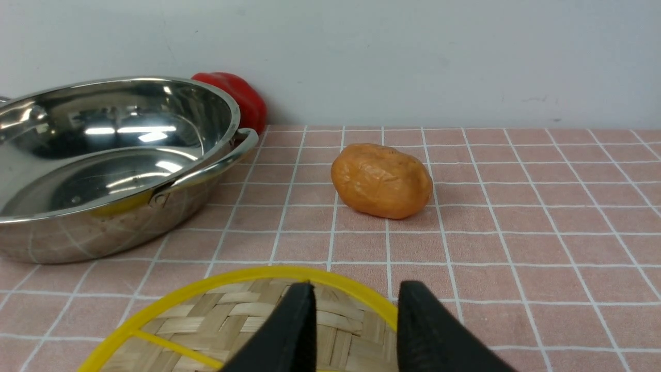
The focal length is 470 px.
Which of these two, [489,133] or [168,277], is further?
[489,133]

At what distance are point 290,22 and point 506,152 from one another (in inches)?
11.12

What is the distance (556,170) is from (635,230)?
106mm

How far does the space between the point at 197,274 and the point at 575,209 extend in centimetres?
33.3

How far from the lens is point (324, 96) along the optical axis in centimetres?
58.2

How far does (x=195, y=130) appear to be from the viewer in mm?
524

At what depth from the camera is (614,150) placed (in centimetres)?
50.9

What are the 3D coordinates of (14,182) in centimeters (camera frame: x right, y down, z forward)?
(-33.0, -1.3, 47.6)

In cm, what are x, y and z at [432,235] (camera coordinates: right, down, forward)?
(7.9, 3.6, 40.3)

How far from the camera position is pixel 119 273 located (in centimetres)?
38.7

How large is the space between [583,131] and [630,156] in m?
0.07

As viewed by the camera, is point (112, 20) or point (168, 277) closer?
point (168, 277)

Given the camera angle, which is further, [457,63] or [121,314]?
[457,63]

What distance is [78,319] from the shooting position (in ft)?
1.14

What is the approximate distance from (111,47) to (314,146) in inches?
10.87

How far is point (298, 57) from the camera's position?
1.826 ft

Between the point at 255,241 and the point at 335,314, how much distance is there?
0.13 metres

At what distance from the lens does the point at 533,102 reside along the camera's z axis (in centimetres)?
55.8

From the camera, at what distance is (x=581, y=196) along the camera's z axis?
1.438 ft

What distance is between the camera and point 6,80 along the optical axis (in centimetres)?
61.4

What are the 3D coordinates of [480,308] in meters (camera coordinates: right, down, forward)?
(0.099, 0.081, 0.331)
